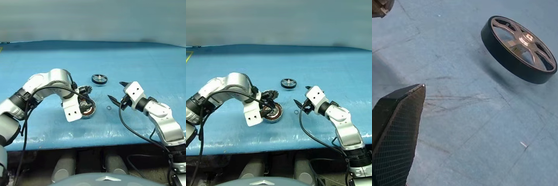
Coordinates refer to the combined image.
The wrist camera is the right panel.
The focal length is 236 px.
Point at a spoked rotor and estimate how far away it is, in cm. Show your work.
Location: (519, 48)
Opposite edges: (485, 24), (550, 76)
Size in the image = sqrt((550 - 485)^2 + (76 - 24)^2) = 83 px
Physical size: about 7.9 cm
Distance = focal length * physical size / size in the image = 236 * 7.9 / 83 = 22.5 cm
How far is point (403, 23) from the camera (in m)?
0.244
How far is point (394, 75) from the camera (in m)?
0.196
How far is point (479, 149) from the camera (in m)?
0.177
